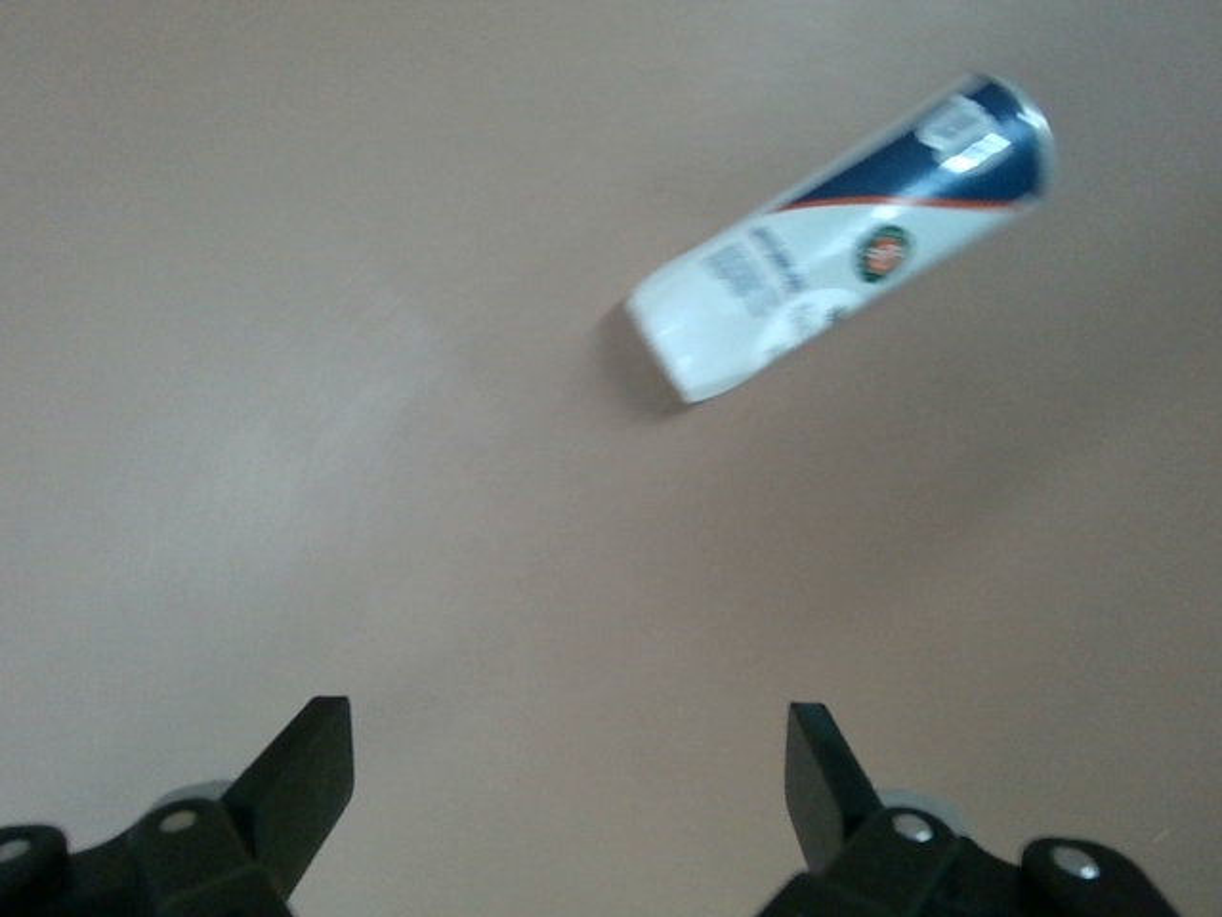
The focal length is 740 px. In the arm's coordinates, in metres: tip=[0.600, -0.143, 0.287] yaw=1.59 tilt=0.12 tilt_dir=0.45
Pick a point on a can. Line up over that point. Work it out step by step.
Can: pixel (961, 167)
Where the gripper would land: (575, 473)
Offset right in the image ≈ 0.191 m
Offset up in the image ≈ 0.161 m
Image right, in the arm's axes = (cos(yaw), sin(yaw)) = (cos(1.59), sin(1.59)) = (-0.019, 1.000)
Image up, in the arm's axes = (-sin(yaw), cos(yaw)) = (-1.000, -0.019)
Move = offset right · image right + offset up · image up = 0.191 · (-0.019, 1.000) + 0.161 · (-1.000, -0.019) = (-0.165, 0.188) m
New position = tip + move = (0.600, -0.143) + (-0.165, 0.188) = (0.435, 0.045) m
Distance to move = √((-0.165)² + 0.188²) = 0.250 m
Already lined up (within 0.02 m)? 0.250 ≥ 0.02, so no
